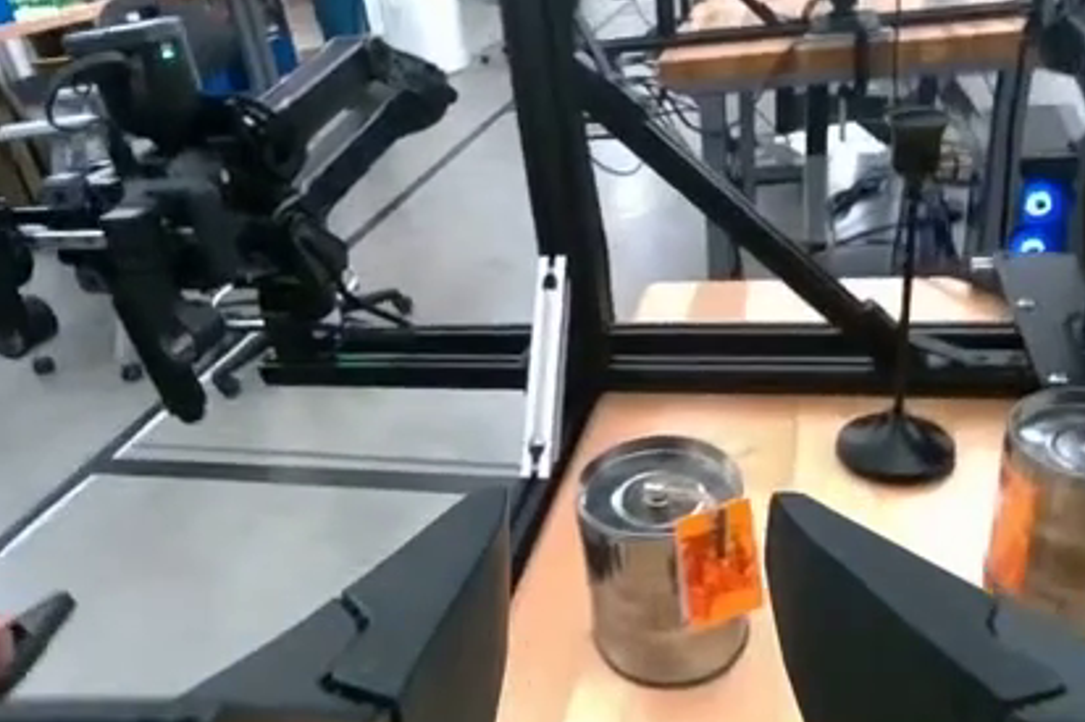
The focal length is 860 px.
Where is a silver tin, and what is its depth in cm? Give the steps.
Location: (658, 479)
Edges: (658, 436), (667, 685)
Apparent size = sqrt((667 - 658)^2 + (685 - 436)^2) = 249 px
Real size: about 11.3 cm
Depth = focal length * real size / apparent size = 860 * 11.3 / 249 = 39.0 cm
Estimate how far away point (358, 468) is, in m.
2.061
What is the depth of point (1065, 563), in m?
0.366
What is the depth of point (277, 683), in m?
0.061
